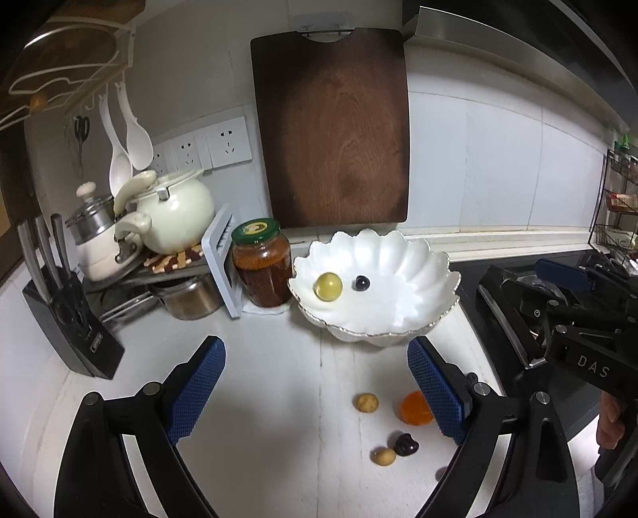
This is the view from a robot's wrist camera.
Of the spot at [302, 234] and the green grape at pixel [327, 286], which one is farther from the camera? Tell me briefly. The spot at [302, 234] is further away.
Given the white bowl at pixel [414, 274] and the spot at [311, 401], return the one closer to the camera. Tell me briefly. The spot at [311, 401] sits closer.
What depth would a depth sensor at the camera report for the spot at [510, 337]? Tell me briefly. 296 mm.
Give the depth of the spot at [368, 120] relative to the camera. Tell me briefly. Looks like 365 mm.
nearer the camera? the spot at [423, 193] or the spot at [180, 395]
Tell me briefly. The spot at [180, 395].
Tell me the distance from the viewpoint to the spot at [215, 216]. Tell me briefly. About 424 mm.
